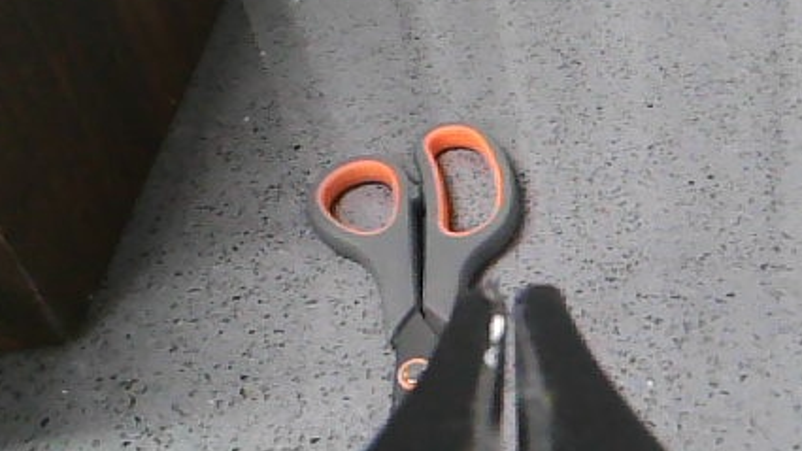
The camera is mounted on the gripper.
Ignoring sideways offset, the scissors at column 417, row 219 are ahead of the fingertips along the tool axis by 20.0cm.
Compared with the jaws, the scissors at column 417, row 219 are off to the left.
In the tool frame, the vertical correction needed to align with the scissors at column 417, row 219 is 8.6cm down.
